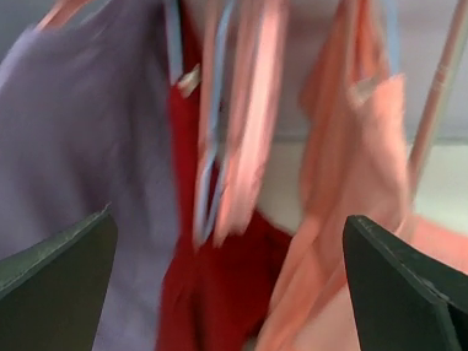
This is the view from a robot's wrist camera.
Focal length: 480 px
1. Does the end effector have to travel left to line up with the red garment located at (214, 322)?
yes
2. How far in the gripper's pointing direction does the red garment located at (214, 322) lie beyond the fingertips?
Roughly 86 millimeters.
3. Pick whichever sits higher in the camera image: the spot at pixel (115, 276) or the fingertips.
The fingertips.
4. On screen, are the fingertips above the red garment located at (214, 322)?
Yes.
